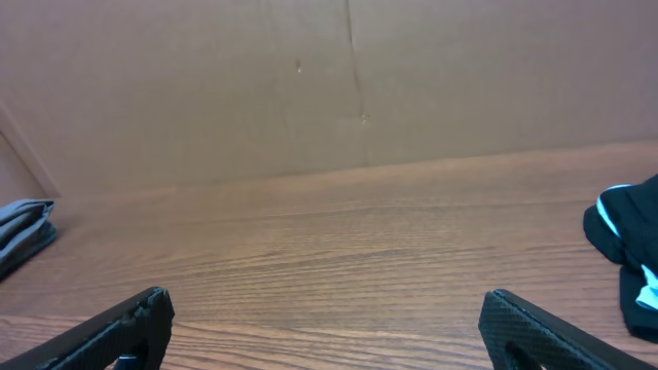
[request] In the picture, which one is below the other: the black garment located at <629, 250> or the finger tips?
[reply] The finger tips.
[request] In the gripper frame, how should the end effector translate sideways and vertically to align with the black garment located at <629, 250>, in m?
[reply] Right 0.281 m, down 0.112 m.
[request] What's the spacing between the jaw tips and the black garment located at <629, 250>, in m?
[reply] Approximately 0.354 m.
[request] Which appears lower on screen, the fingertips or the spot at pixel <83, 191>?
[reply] The fingertips.
